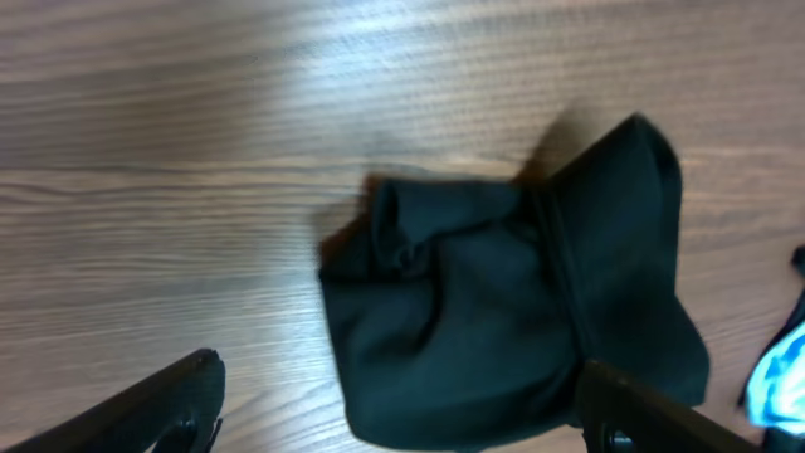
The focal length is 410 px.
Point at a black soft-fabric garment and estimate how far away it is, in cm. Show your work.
Position in the image: (498, 281)
Edges: (330, 329), (676, 257)
Size in pixels = sqrt((676 - 330)**2 + (329 - 257)**2) = 353 px
Real size ~ 20.8 cm
Depth = focal length * real size / size in pixels = 410 * 20.8 / 353 = 24.2 cm
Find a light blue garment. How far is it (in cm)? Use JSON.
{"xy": [775, 388], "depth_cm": 44.2}
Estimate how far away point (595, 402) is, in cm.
8.7
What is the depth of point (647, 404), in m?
0.070
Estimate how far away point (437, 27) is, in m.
0.227
